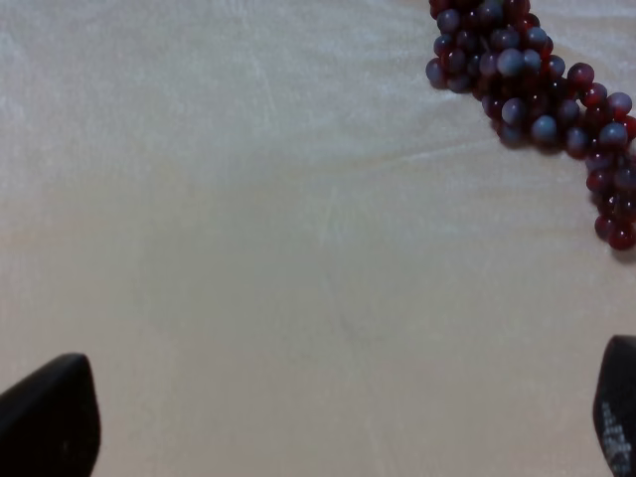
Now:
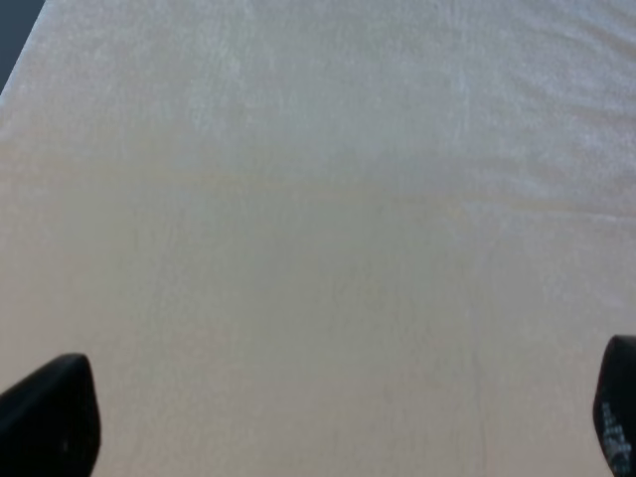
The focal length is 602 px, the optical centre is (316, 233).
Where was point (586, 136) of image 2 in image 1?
[383, 87]
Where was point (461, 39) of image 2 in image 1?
[243, 25]
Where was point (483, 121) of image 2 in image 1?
[287, 99]
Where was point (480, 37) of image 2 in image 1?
[261, 19]
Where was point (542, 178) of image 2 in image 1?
[355, 137]
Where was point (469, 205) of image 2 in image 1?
[297, 182]
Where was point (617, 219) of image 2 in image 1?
[430, 154]
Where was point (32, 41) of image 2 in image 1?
out of view
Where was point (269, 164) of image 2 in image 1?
[86, 202]
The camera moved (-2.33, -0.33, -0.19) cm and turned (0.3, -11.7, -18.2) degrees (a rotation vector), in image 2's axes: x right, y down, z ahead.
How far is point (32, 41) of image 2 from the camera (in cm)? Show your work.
Match in image 1: out of view, so can't triangulate
Depth ≈ 50.8 cm
